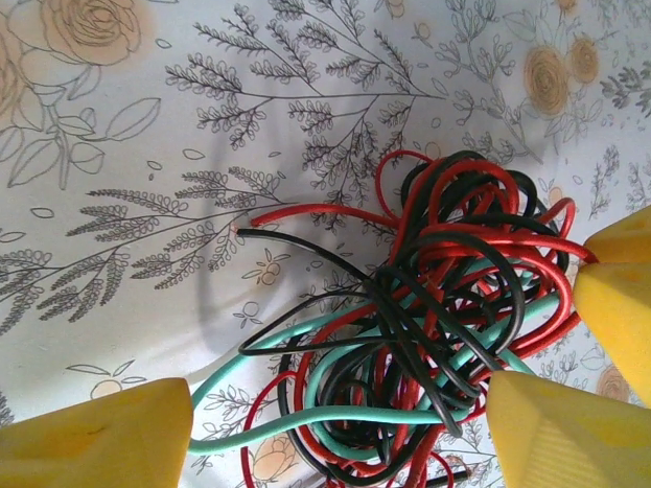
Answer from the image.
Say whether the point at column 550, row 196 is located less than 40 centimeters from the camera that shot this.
Yep
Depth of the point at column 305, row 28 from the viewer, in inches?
I'd say 6.2 inches.
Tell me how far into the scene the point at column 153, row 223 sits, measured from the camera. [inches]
Somewhere near 5.2 inches.
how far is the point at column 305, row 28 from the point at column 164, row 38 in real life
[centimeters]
Approximately 5.3 centimeters.
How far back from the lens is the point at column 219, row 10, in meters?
Approximately 0.142 meters.
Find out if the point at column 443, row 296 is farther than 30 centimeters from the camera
Nope
